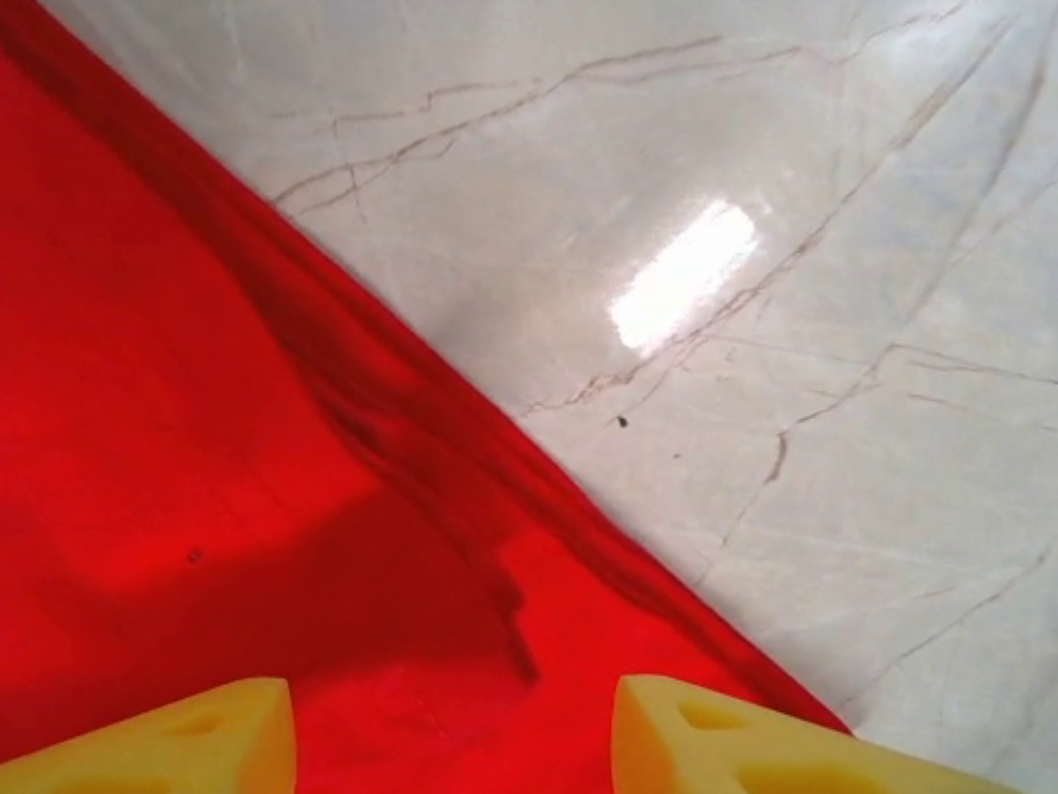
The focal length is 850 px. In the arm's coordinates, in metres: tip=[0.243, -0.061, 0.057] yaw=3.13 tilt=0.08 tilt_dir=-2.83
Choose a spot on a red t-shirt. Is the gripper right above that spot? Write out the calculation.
Red t-shirt: at (43, 468)
Spot straight below the gripper: (427, 505)
Gap right in the picture ≈ -0.058 m
Gap up in the picture ≈ 0.010 m
Picture right, in the arm's axes = (cos(yaw), sin(yaw)) = (cos(3.13), sin(3.13)) = (-1.000, 0.012)
Picture up, in the arm's axes = (-sin(yaw), cos(yaw)) = (-0.012, -1.000)
Move = gap right × picture right + gap up × picture up = -0.058 × (-1.000, 0.012) + 0.010 × (-0.012, -1.000) = (0.058, -0.011) m
Target = tip + move = (0.243, -0.061) + (0.058, -0.011) = (0.301, -0.072) m
Distance to move = √(0.058² + (-0.011)²) = 0.059 m
Lined up (within 0.02 m)? 0.059 ≥ 0.02, so no
